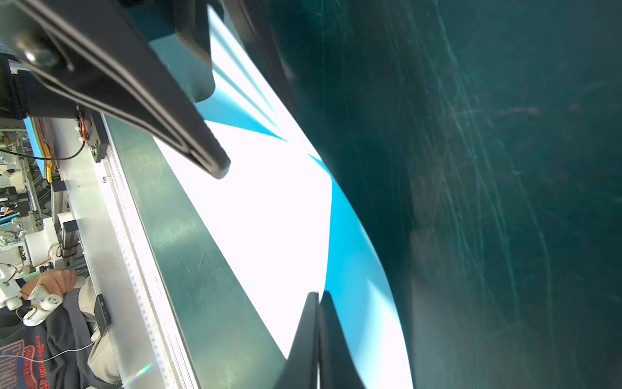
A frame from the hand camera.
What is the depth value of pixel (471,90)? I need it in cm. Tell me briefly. I'd say 8.0 cm.
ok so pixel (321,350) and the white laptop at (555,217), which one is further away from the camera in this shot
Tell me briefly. I don't see a white laptop.
